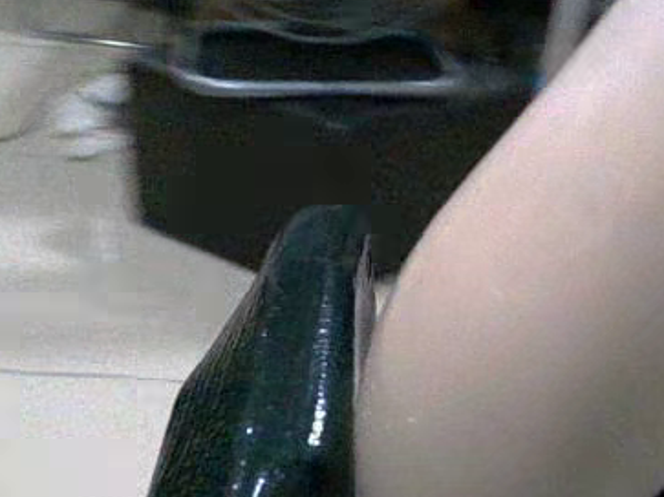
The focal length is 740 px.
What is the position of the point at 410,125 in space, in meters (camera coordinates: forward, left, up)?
(0.927, -0.101, 0.157)

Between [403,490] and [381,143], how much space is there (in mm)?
872

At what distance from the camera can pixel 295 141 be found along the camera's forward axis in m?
0.905

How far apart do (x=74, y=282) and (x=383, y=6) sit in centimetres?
55.1

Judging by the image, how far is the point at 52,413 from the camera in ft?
2.825

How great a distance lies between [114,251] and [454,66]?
0.549 m

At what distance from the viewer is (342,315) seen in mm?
68

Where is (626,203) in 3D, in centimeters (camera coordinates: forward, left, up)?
(6.1, -2.5, 0.4)

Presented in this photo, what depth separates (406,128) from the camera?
92.9 centimetres

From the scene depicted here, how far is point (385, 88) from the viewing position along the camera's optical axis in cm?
92.0

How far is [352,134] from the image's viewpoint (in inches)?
34.95

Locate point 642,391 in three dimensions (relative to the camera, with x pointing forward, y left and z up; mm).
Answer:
(64, -27, -12)

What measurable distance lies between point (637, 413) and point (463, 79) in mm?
946

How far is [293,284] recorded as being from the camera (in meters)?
0.071

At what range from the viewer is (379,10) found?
0.889 meters

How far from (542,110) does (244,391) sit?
0.037m

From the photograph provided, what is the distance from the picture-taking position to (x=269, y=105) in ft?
2.952
